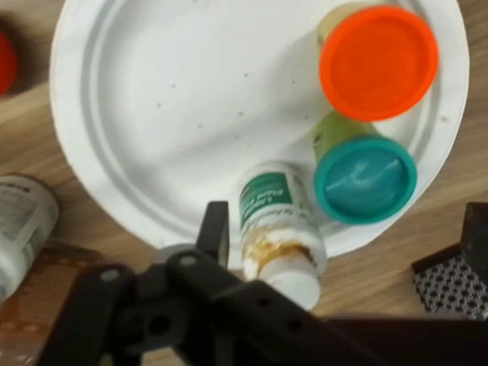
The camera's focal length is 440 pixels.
Q: Gust hitting the orange lid on its outward-facing side: would it move right or left in the photo?
A: left
Q: If the left and right halves of the photo were swapped, would the orange lid end up in the left half?
A: yes
